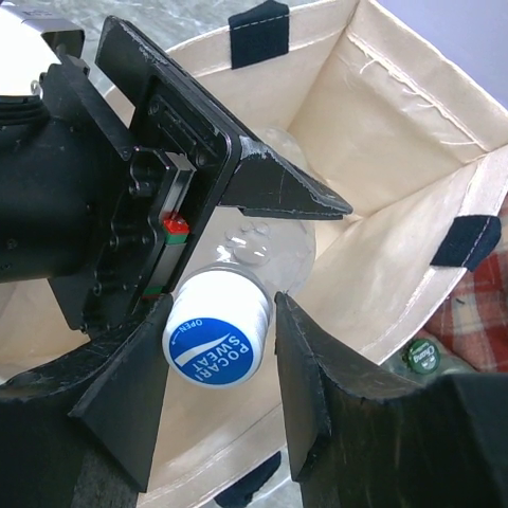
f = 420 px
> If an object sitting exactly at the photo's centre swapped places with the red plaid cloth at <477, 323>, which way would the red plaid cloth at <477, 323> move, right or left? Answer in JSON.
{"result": "left"}
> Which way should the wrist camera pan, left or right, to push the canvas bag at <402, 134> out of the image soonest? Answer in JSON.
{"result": "left"}
